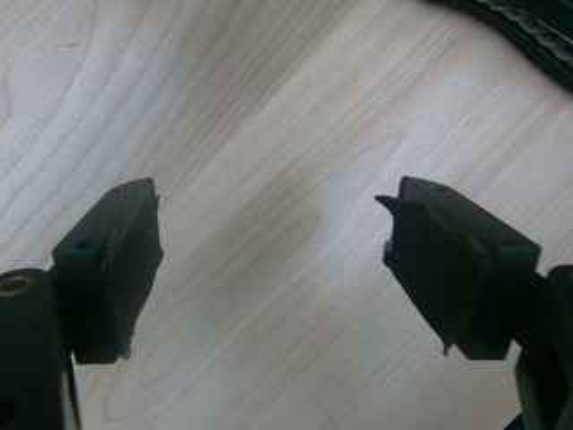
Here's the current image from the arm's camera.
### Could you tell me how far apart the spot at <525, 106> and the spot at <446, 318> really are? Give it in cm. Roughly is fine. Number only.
13

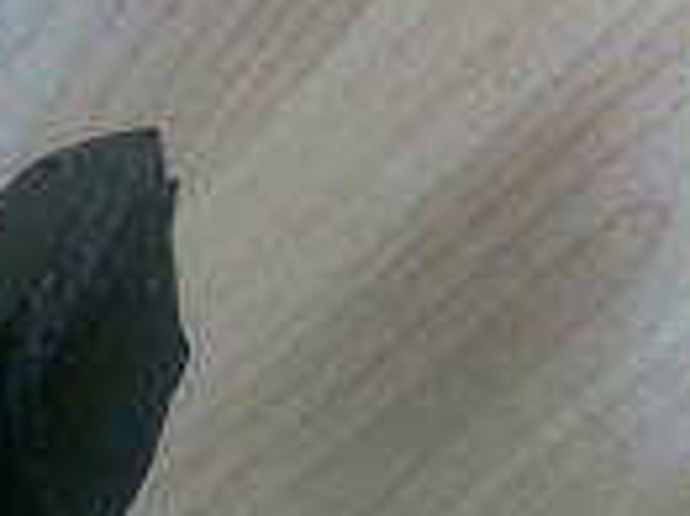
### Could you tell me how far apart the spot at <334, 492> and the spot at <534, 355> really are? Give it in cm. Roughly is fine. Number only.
3

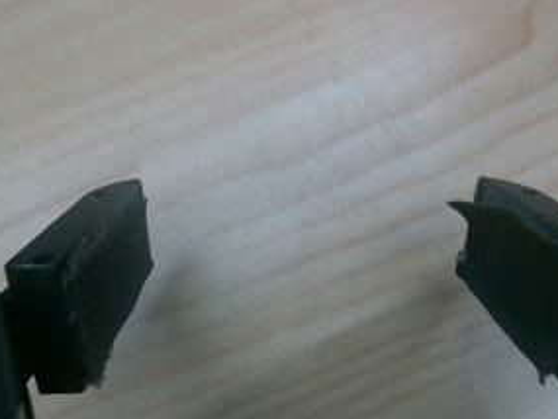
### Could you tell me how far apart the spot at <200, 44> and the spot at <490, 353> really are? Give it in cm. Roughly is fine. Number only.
12

